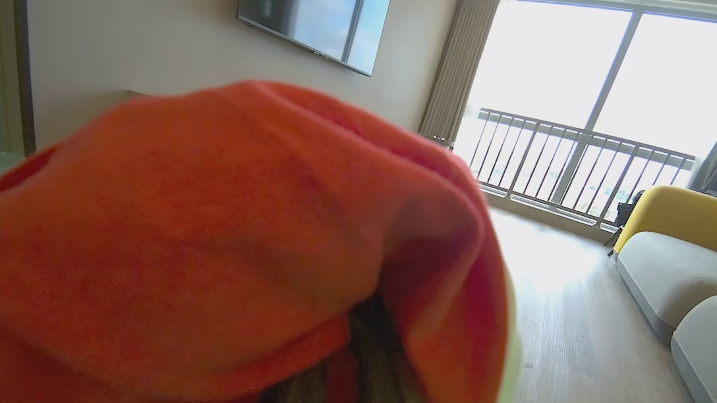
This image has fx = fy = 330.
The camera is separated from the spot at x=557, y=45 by 305.9cm.
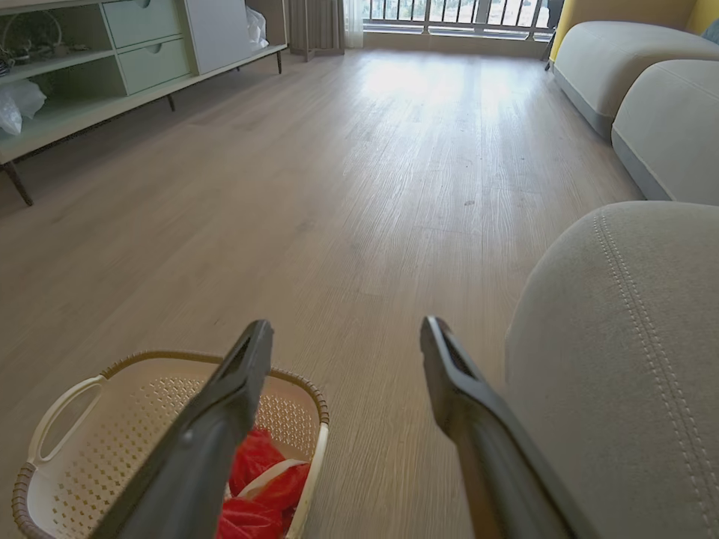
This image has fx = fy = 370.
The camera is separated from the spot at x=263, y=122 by 161.4cm.
